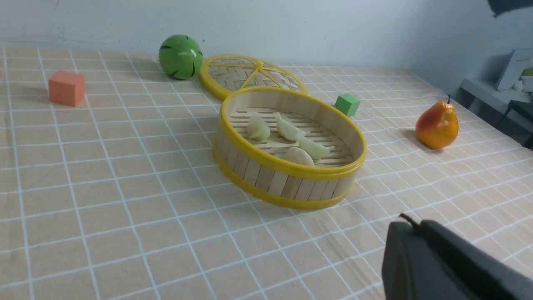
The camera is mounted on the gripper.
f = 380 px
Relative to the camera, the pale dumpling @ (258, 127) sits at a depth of 548 mm.
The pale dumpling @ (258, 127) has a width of 34 mm.
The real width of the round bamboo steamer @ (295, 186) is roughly 195 mm.
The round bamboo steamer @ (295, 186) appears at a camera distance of 481 mm.
